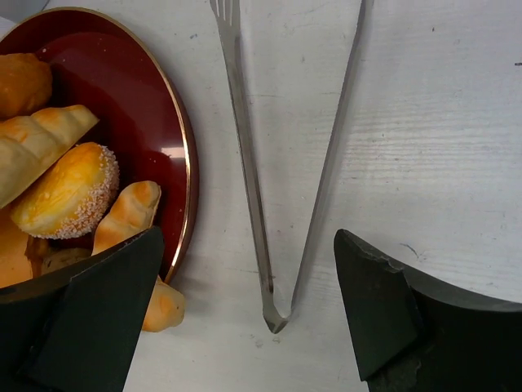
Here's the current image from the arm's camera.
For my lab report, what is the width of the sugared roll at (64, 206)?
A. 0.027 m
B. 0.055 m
B. 0.055 m
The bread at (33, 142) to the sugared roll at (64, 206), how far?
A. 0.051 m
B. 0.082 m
A. 0.051 m
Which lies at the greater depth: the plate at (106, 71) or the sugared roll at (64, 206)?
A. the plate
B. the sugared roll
A. the plate
